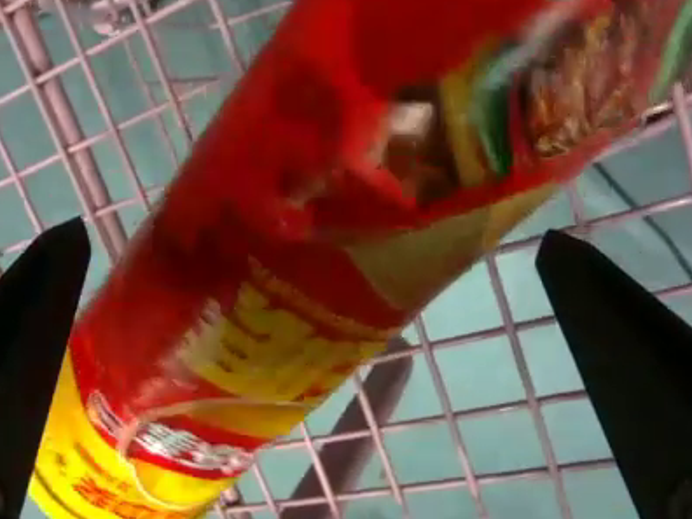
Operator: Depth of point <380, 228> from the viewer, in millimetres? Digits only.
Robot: 107
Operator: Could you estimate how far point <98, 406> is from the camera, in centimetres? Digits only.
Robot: 13.8
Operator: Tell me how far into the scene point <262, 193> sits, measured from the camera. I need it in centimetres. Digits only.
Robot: 10.6
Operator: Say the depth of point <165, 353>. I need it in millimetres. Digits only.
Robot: 126
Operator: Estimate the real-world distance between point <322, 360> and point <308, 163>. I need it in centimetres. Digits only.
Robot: 4.7
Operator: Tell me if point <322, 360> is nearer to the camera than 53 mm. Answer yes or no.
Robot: No.
